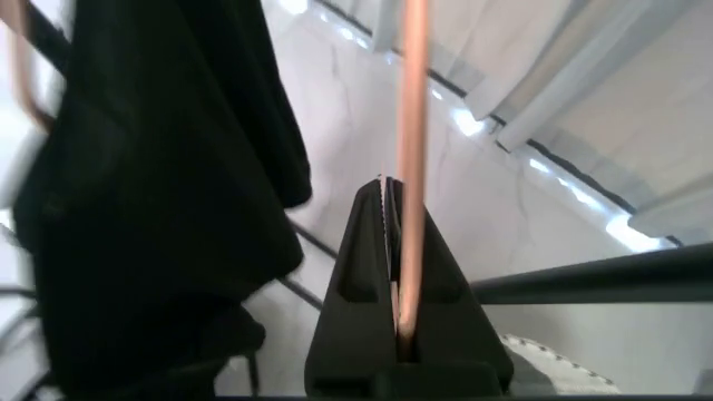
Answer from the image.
Any idea how far pixel <515, 114> is from pixel <627, 207>? Use cm. Leave out the unit. 47.8
Check whether the distance from the camera to pixel <303, 332> is below 40 centimetres. True or false? false
Looking at this photo, what's the depth of pixel <617, 372>? Use cm. Leave out the unit. 104.2
Depth reading at pixel <515, 114>? Use cm. Leave out the unit. 112.6
